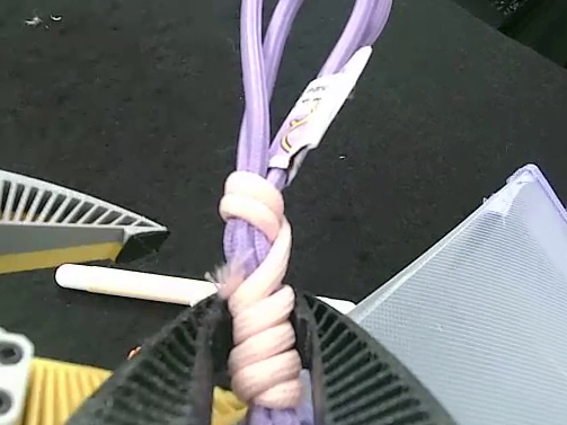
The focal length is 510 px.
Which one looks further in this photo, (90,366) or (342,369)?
(90,366)

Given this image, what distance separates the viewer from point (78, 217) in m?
0.16

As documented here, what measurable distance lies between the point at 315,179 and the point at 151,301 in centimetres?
11.6

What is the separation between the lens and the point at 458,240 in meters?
0.28

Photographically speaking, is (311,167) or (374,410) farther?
(311,167)

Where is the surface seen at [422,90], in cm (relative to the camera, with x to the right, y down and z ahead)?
(9.6, -8.4, 35.3)

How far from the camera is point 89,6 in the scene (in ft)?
1.22

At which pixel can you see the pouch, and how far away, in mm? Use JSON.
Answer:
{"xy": [506, 336], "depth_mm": 251}

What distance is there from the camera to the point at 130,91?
0.33 meters

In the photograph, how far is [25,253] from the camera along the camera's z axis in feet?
0.49

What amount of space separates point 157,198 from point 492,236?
187 mm

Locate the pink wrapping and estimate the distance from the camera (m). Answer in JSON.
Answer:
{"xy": [263, 310], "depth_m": 0.120}

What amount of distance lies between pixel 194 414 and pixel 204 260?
7.03 inches

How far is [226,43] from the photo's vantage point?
1.194 feet

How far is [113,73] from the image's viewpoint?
33.6 centimetres

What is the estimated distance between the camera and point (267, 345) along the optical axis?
116 millimetres

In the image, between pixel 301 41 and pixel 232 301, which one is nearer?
pixel 232 301

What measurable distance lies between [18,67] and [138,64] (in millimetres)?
73

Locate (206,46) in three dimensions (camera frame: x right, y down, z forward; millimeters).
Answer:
(-53, -115, 360)
